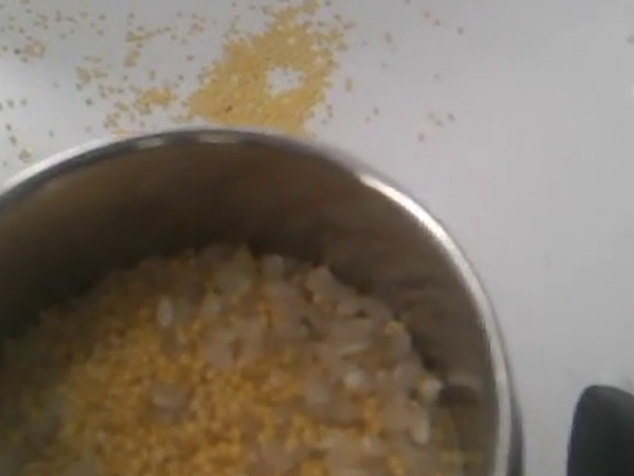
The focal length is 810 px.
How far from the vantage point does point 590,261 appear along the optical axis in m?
0.171

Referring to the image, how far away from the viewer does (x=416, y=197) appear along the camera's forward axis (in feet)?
0.601

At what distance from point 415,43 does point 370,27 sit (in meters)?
0.013

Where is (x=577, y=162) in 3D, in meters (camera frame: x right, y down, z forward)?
(0.057, -0.017, 0.186)

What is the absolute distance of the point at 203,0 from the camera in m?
0.230

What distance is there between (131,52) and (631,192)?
131 mm

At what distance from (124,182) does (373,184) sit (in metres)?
0.032

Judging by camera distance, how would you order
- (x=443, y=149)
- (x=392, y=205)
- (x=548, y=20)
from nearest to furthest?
(x=392, y=205), (x=443, y=149), (x=548, y=20)

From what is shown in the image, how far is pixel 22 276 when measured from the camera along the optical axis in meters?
0.104

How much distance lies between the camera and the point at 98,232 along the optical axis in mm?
108

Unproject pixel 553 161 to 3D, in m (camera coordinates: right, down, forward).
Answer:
(0.053, -0.017, 0.187)

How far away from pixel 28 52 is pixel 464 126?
4.79 inches

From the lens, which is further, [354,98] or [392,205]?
[354,98]

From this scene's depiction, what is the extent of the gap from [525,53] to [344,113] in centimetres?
4.8

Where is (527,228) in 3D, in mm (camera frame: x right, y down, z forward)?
(44, -2, 177)

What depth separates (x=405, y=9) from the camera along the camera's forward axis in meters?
0.221

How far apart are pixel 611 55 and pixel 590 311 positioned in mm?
73

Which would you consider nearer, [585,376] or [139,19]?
[585,376]

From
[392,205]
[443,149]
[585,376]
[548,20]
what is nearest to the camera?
[392,205]

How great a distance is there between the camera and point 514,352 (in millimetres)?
160

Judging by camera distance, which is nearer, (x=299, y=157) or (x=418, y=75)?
(x=299, y=157)

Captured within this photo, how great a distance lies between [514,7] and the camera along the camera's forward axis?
21.8 cm

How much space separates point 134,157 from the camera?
0.100 m
